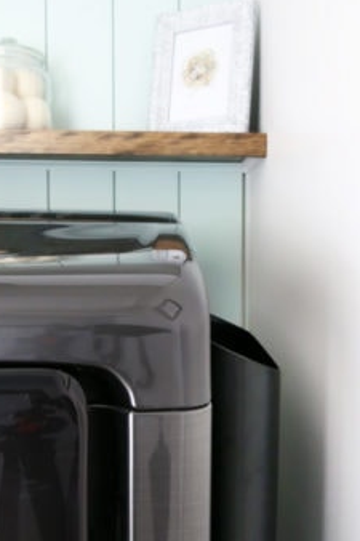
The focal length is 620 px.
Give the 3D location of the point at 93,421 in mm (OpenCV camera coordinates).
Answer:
(-62, 110, 449)

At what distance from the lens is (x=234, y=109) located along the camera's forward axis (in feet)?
3.42

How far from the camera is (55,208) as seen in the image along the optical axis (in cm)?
120

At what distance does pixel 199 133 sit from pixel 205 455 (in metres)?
0.62

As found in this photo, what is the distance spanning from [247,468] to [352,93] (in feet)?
1.13

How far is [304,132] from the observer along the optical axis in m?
0.71

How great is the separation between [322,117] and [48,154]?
494 millimetres

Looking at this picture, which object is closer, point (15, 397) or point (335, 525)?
point (15, 397)

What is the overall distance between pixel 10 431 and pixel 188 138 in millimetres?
632

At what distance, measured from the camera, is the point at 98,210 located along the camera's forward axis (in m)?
1.20

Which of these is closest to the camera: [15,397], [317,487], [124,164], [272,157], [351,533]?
[15,397]

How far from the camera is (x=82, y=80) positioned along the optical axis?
120 centimetres

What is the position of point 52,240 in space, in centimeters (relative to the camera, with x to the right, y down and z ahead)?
(-11, -3, 55)

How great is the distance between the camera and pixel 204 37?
3.64 ft

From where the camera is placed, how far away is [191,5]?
3.94 ft

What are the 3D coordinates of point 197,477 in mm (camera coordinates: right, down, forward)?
(13, 154, 454)

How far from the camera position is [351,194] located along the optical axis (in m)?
0.53

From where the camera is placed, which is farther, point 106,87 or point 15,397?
point 106,87

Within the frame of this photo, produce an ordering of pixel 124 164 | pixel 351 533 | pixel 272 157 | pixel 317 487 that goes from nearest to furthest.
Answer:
pixel 351 533
pixel 317 487
pixel 272 157
pixel 124 164

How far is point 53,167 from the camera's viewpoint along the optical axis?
1.20 meters

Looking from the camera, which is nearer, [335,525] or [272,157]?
[335,525]

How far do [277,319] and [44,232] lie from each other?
428mm

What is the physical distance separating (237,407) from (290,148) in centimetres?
39
